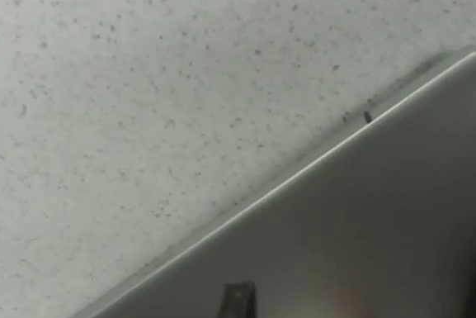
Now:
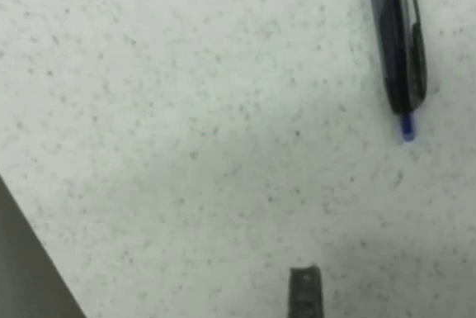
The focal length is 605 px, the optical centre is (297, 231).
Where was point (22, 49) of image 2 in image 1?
out of view
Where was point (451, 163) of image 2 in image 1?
[63, 104]
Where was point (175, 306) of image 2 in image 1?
out of view
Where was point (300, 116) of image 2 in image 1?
out of view
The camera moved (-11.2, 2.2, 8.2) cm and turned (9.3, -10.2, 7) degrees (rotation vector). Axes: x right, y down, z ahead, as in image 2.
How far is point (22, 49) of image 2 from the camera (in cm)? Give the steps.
Same point in image 1: out of view, so can't triangulate
Estimated depth ~ 20.5 cm
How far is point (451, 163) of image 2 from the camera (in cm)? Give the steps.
Same point in image 1: (63, 104)
Lens distortion: small
Corrected for the turn = (63, 104) rotated by (-9.3, 10.2, -7) degrees = (176, 229)
Shift in x = 176 - 451 = -275 px
Pixels from centre = 176 - 297 = -121 px
Depth = (focal length * move right - pixels from centre * move ahead) / shift = (605 * (-11.2) - (-121) * 8.2) / (-275) = (-6776 - (-992.2)) / (-275) = -5783.8 / (-275) = 21.0 cm
